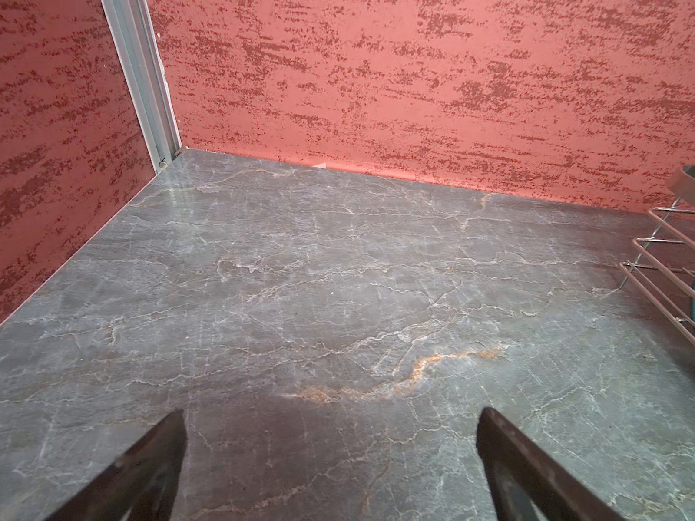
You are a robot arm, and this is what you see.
**Question:** What is the distance between the camera and the surface at x=664, y=492 (metres)? Round it. Digits only.
**Answer:** 0.19

**Question:** how far is it the surface at x=337, y=227 to the surface at x=363, y=52
(in metres) Round it. Digits only.
**Answer:** 0.20

**Question:** What's the range from the camera to the surface at x=71, y=128 (metres)? Round it. Digits only.
**Answer:** 0.29

**Question:** In this image, which is closer: the surface at x=337, y=227 or the surface at x=639, y=158?
**Answer:** surface at x=337, y=227

**Question:** distance from camera to the surface at x=435, y=198 (metres)? Round it. Digits only.
**Answer:** 0.40

**Question:** I need to know if the surface at x=271, y=22 is closer than 0.1 m to the camera.
**Answer:** no

